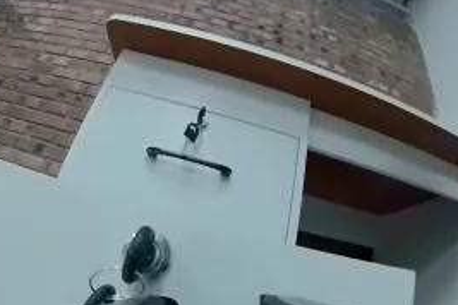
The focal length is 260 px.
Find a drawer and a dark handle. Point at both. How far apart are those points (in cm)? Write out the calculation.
Drawer: pixel (253, 203), depth: about 34.0 cm
Dark handle: pixel (153, 149), depth: about 33.1 cm
Difference across the image: about 14.8 cm
Depth difference = 34.0 - 33.1 = 0.9 cm
Total distance = sqrt(difference across the image^2 + depth difference^2) = sqrt(14.8^2 + 0.9^2) = 14.8 cm
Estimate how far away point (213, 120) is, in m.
0.375
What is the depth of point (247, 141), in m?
0.371
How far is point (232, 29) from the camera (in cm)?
120.7
